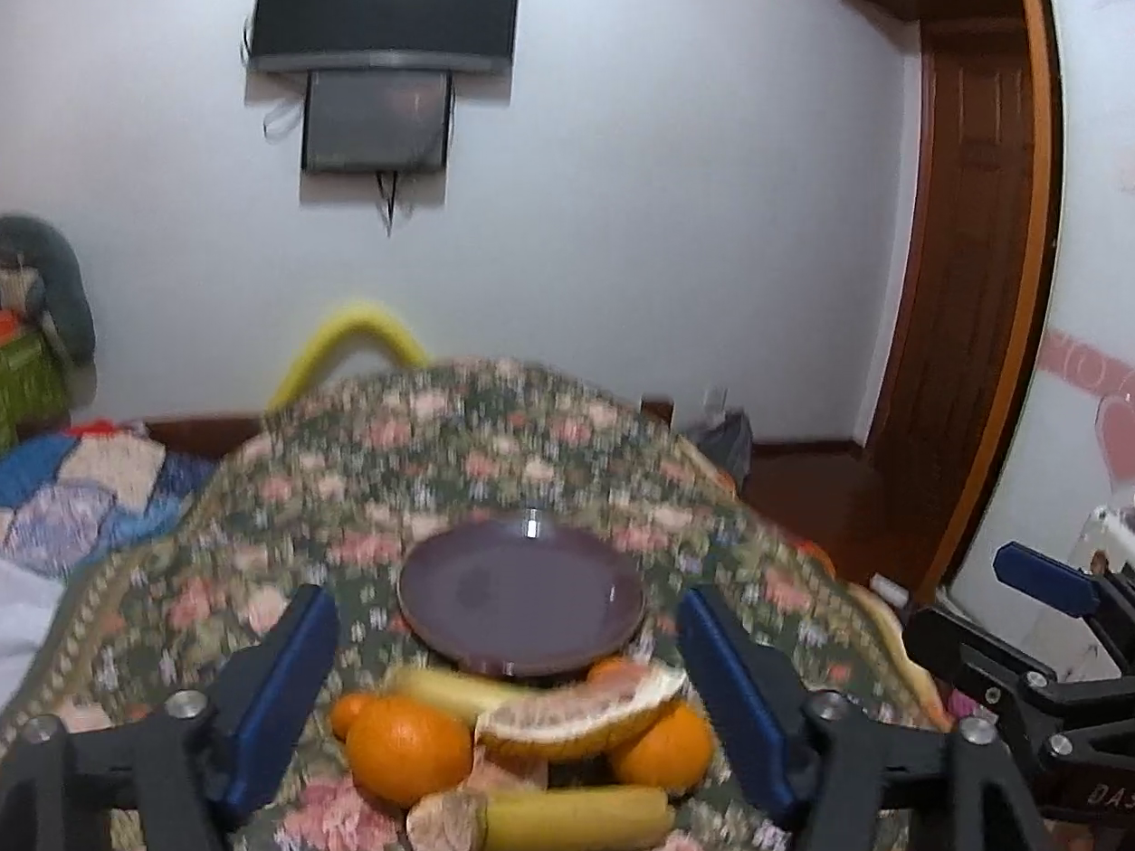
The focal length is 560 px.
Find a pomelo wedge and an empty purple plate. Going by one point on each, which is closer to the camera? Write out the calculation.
Pomelo wedge: pixel (582, 715), depth ≈ 25.9 cm
Empty purple plate: pixel (523, 598), depth ≈ 43.9 cm
Comparison: 25.9 < 43.9
Closer: pomelo wedge
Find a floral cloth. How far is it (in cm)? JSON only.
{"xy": [537, 480], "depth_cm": 66.8}
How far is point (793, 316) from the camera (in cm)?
191.6
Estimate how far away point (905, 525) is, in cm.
178.4
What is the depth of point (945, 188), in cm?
152.0
